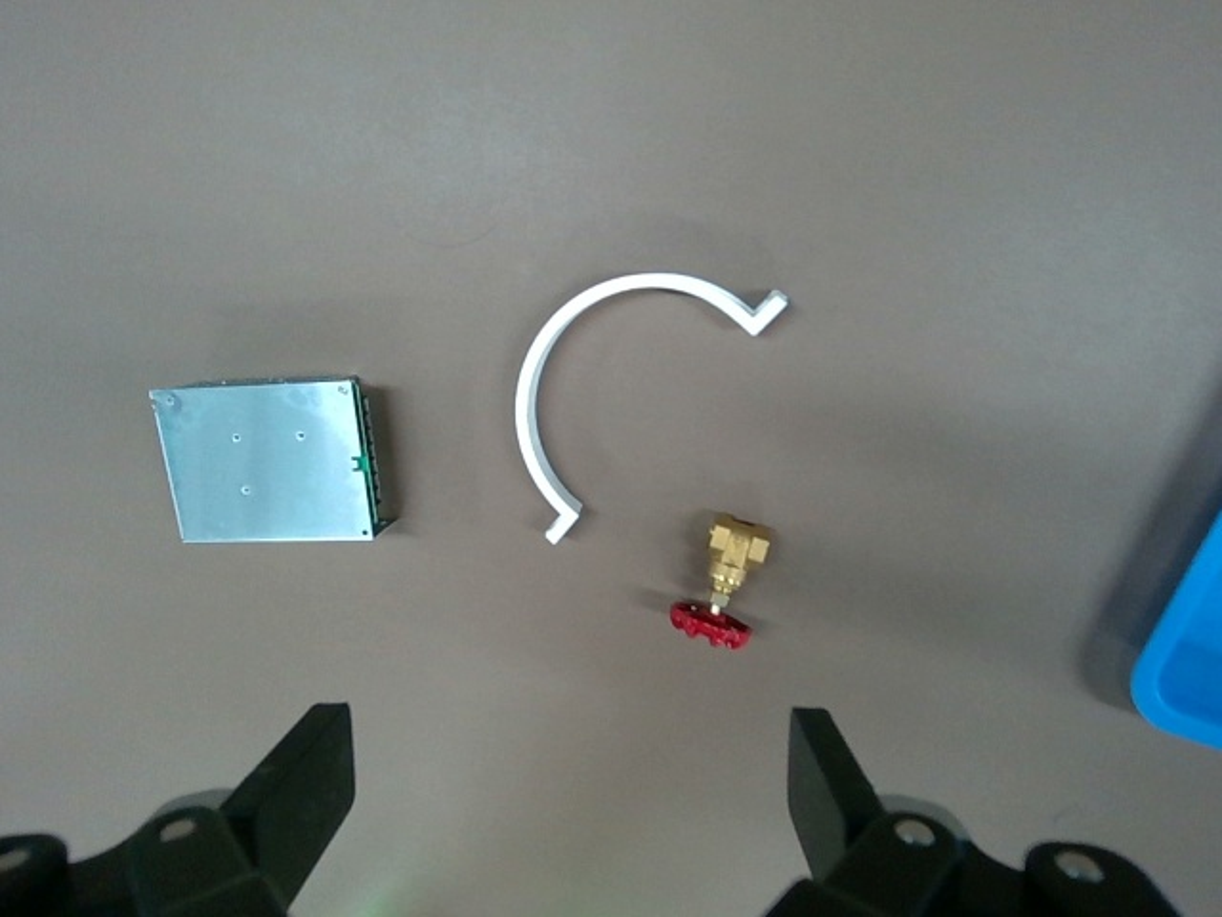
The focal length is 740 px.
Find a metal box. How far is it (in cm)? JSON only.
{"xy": [273, 459], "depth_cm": 44.5}
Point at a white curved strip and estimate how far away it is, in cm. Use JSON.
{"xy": [539, 356], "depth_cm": 42.9}
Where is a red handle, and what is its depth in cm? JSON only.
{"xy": [711, 625], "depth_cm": 43.4}
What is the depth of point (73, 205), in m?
0.458
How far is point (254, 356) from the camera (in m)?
0.470
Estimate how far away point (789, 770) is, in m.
0.151
